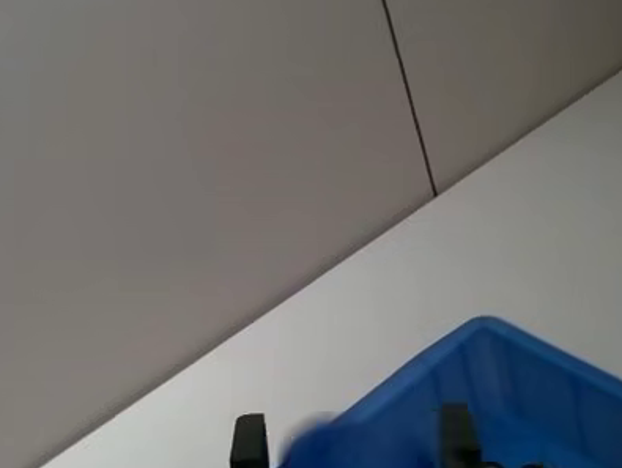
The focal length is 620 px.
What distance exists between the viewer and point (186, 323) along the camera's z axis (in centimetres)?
54.5

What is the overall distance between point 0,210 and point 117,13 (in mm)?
164

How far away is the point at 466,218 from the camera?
59.8 cm

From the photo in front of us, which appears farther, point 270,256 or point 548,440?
point 270,256

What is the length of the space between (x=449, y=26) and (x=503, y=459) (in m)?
0.42

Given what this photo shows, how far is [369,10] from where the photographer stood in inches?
22.13

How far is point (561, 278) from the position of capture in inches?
19.16

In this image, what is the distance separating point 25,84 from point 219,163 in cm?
15.9

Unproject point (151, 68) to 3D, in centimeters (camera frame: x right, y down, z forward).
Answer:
(-12.1, -12.6, 47.2)

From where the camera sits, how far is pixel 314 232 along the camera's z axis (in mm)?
595

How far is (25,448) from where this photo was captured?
49.5cm

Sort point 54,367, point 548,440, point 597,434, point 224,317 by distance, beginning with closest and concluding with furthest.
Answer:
point 597,434, point 548,440, point 54,367, point 224,317

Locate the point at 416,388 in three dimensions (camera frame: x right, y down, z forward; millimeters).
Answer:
(60, 87, 351)

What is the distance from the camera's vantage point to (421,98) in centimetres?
62.2

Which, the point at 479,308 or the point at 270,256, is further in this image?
the point at 270,256

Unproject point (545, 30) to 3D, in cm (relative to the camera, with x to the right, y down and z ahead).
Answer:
(26.4, -22.9, 68.9)

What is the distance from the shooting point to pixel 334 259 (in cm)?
61.5

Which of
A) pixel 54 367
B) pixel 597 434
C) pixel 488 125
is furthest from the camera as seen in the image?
pixel 488 125

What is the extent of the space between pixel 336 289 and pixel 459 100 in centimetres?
24.7

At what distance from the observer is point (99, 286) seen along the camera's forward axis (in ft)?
1.62

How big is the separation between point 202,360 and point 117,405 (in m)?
0.08

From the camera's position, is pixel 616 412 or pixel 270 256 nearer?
pixel 616 412

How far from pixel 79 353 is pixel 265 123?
9.58 inches
